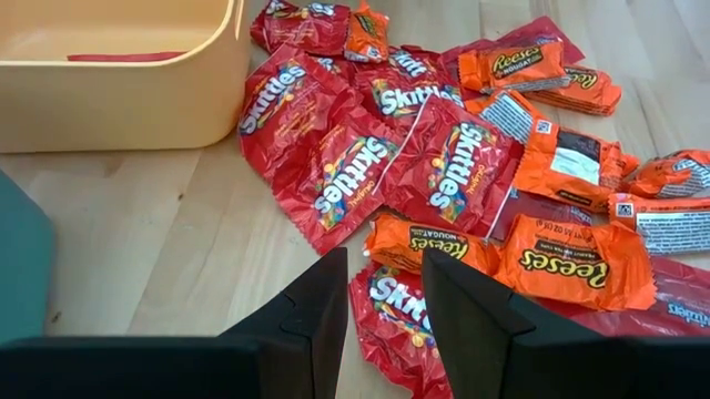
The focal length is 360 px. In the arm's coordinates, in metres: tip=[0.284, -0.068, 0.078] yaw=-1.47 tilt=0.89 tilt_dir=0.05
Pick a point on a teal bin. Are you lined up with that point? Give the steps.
Teal bin: at (26, 225)
Where the gripper would land, going straight down: (369, 324)
Error right in the picture ≈ -0.166 m
Error up in the picture ≈ 0.038 m
Picture right, in the arm's axes = (cos(yaw), sin(yaw)) = (cos(-1.47), sin(-1.47)) = (0.101, -0.995)
Picture up, in the arm's axes = (-sin(yaw), cos(yaw)) = (0.995, 0.101)
Move = error right × picture right + error up × picture up = -0.166 × (0.101, -0.995) + 0.038 × (0.995, 0.101) = (0.021, 0.169) m
New position = tip + move = (0.284, -0.068) + (0.021, 0.169) = (0.305, 0.101) m
Distance to move = √(0.021² + 0.169²) = 0.170 m
Lined up (within 0.02 m)? 0.170 ≥ 0.02, so no
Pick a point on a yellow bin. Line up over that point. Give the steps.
Yellow bin: at (78, 105)
Where the gripper would land, going straight down: (369, 324)
Error right in the picture ≈ -0.150 m
Error up in the picture ≈ 0.095 m
Picture right, in the arm's axes = (cos(yaw), sin(yaw)) = (cos(-1.47), sin(-1.47)) = (0.101, -0.995)
Picture up, in the arm's axes = (-sin(yaw), cos(yaw)) = (0.995, 0.101)
Move = error right × picture right + error up × picture up = -0.150 × (0.101, -0.995) + 0.095 × (0.995, 0.101) = (0.079, 0.159) m
New position = tip + move = (0.284, -0.068) + (0.079, 0.159) = (0.363, 0.091) m
Distance to move = √(0.079² + 0.159²) = 0.178 m
Already lined up (within 0.02 m)? 0.178 ≥ 0.02, so no
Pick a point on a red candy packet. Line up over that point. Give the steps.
Red candy packet: at (395, 338)
Where the gripper would land, going straight down: (369, 324)
Error right in the picture ≈ 0.011 m
Error up in the picture ≈ -0.007 m
Picture right, in the arm's axes = (cos(yaw), sin(yaw)) = (cos(-1.47), sin(-1.47)) = (0.101, -0.995)
Picture up, in the arm's axes = (-sin(yaw), cos(yaw)) = (0.995, 0.101)
Move = error right × picture right + error up × picture up = 0.011 × (0.101, -0.995) + (-0.007) × (0.995, 0.101) = (-0.006, -0.012) m
New position = tip + move = (0.284, -0.068) + (-0.006, -0.012) = (0.278, -0.080) m
Distance to move = √((-0.006)² + (-0.012)²) = 0.013 m
Already lined up (within 0.02 m)? 0.013 < 0.02, so yes
